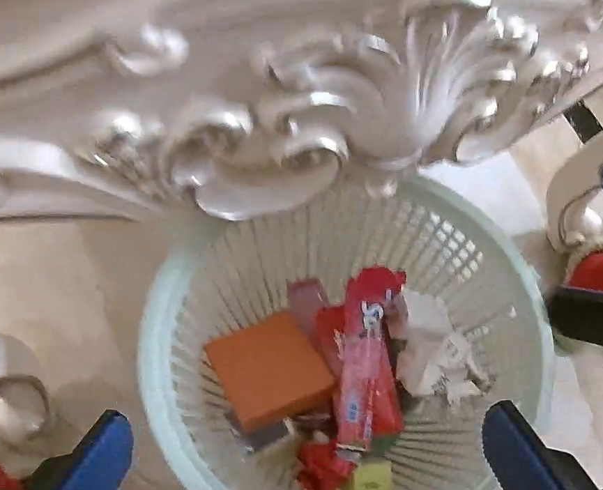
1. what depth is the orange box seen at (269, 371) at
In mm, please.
285 mm
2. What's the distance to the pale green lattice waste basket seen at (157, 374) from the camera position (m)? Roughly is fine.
0.22 m
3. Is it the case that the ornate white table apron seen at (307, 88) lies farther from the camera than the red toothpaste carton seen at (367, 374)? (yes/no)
No
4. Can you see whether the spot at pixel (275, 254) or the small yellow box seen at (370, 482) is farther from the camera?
The spot at pixel (275, 254)
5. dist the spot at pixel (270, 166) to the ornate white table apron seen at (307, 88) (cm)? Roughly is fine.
4 cm
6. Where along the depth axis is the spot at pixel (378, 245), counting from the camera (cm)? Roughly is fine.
33 cm
